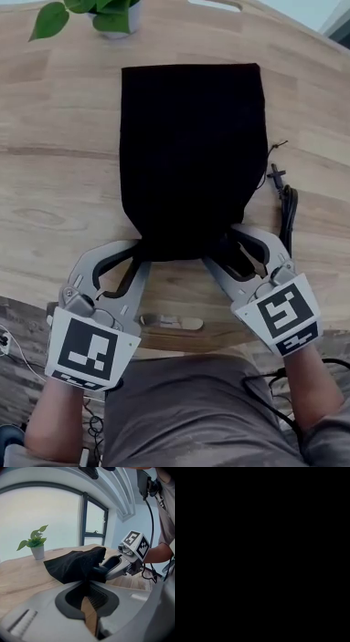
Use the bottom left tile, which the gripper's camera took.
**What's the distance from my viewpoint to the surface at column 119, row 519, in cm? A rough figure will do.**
approx. 144 cm

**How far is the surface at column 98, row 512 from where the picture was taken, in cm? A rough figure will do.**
approx. 110 cm

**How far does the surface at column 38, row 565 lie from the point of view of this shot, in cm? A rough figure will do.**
approx. 23 cm

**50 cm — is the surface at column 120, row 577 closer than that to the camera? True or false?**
true

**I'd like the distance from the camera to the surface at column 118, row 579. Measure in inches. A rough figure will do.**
approx. 9 in

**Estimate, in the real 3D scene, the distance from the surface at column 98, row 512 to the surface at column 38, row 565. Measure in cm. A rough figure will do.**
approx. 155 cm

